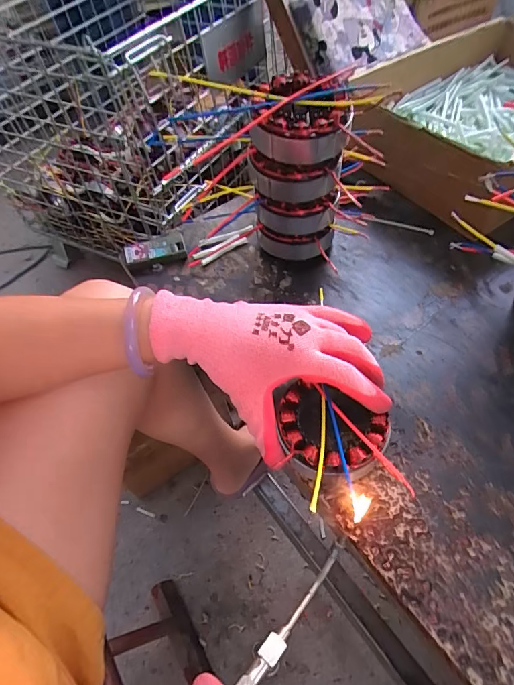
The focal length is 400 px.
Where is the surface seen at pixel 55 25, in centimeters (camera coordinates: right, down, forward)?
(-59.8, -94.4, 132.6)

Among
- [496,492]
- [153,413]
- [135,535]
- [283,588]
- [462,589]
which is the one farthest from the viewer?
[135,535]

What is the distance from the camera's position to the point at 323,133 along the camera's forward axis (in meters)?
0.33

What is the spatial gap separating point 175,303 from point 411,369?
0.22m

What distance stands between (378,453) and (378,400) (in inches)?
1.51

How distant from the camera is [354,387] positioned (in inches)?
11.07

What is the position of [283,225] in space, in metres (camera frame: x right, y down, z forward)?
(0.028, -0.115, 0.410)

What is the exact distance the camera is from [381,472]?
30.7 centimetres

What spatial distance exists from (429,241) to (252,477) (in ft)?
1.55

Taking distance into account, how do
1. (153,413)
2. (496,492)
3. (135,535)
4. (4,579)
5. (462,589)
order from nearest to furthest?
(462,589) → (496,492) → (4,579) → (153,413) → (135,535)

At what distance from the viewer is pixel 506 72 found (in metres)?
0.57

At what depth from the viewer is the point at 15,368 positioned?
1.027 ft

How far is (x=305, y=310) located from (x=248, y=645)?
2.220 feet

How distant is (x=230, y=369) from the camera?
28.8 centimetres

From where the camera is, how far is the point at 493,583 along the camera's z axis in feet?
0.83

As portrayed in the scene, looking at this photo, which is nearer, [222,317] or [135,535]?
[222,317]

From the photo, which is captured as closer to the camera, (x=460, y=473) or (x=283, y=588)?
(x=460, y=473)

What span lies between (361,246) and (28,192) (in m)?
1.09

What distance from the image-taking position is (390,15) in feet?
3.46

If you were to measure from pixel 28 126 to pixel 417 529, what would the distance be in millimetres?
1271

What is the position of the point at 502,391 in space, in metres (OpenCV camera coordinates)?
(0.219, 0.044, 0.341)

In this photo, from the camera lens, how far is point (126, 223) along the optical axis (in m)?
1.08

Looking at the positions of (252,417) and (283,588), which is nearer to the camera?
(252,417)
